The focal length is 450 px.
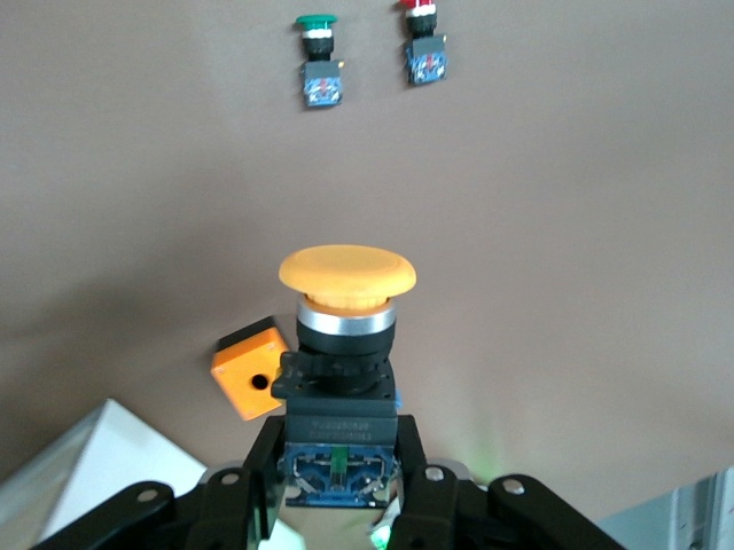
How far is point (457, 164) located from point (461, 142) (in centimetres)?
2.4

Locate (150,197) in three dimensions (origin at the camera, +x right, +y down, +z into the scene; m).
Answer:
(-0.221, -0.080, 0.447)

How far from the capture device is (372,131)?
46.9cm

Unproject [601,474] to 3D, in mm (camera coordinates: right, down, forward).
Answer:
(406, 347, 769)

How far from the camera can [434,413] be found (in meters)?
0.633

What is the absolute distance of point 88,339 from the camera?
48.6cm

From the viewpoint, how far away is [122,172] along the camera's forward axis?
1.417 feet

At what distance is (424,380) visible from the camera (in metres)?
0.608

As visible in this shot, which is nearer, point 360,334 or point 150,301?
point 360,334

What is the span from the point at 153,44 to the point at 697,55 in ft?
1.947

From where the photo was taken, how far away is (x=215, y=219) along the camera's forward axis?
0.468 metres

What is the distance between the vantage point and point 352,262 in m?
0.142

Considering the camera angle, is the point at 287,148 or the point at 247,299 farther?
the point at 247,299

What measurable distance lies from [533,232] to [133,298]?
47.7 centimetres

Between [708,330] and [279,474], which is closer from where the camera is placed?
[279,474]

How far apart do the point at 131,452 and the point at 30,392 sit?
5.34 inches

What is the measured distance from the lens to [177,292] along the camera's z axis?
0.488m

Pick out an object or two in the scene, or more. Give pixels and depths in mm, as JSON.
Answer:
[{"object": "yellow button", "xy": [348, 344], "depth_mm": 130}]
